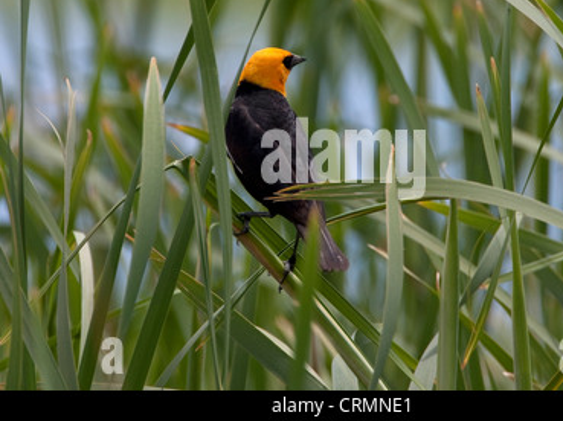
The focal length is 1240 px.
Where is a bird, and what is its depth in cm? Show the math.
Pixel: (252, 151)
Edge pixels: (249, 60), (325, 270)
Size in pixels = √((325 − 249)² + (270 − 60)²) = 223 px
Real size ≈ 22.8 cm
Distance = focal length × real size / size in pixels = 1240 × 22.8 / 223 = 126.8 cm
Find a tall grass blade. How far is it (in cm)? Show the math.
Pixel: (147, 192)
Edge pixels: (125, 336), (156, 61)
Size in pixels = √((156 − 125)² + (336 − 61)²) = 277 px
Real size ≈ 22.0 cm
Distance = focal length × real size / size in pixels = 1240 × 22.0 / 277 = 98.5 cm
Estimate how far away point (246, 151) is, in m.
1.249
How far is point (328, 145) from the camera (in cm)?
139.6
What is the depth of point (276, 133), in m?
1.241
